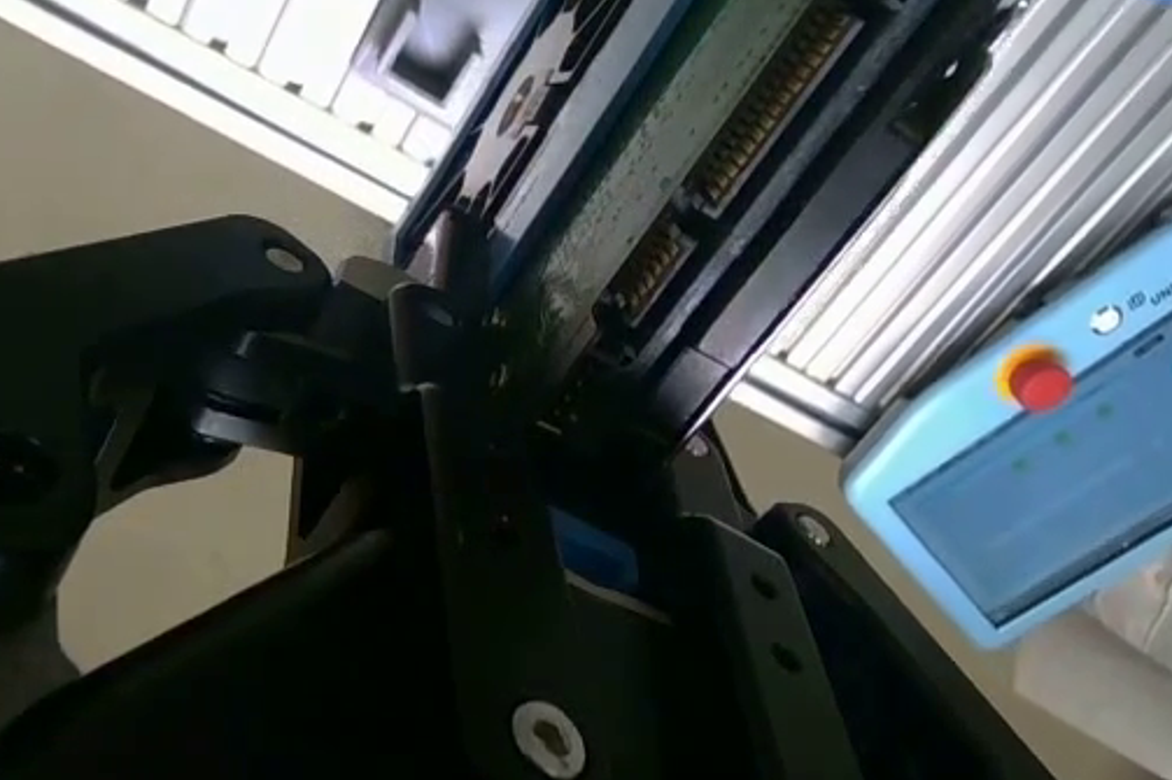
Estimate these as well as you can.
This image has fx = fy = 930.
To grasp the red button, the gripper must open about 3 cm.
